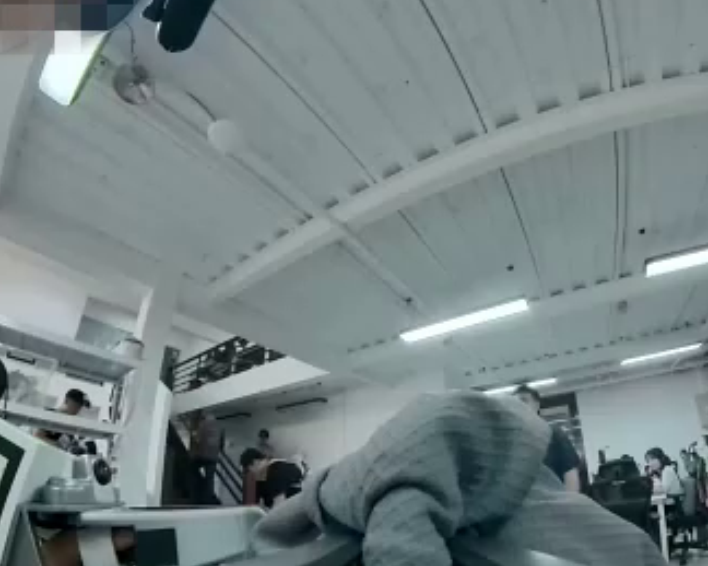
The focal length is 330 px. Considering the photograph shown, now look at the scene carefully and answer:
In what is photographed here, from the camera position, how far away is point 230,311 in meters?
3.459

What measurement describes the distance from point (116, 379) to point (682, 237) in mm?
4801

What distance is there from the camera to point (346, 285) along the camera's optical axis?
3.194m

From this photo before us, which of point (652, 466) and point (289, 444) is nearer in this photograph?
point (652, 466)

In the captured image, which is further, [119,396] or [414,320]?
[414,320]

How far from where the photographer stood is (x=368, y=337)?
4134 mm

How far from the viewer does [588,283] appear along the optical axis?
2862 mm

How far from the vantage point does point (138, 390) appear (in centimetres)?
225.5

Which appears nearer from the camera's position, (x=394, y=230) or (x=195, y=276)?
(x=394, y=230)

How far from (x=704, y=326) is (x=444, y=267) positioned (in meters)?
4.199

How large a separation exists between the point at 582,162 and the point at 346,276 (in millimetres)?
2080

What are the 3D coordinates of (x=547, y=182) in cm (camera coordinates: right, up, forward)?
(124.6, 73.5, 202.7)

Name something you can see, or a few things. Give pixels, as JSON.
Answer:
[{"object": "garment", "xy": [429, 462]}]

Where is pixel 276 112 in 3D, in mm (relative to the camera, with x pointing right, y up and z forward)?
(-429, 930, 1819)

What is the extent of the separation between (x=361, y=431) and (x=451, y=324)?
9.168 feet

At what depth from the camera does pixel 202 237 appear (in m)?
2.671

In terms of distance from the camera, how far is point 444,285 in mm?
3114

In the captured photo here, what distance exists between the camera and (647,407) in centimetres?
392.8
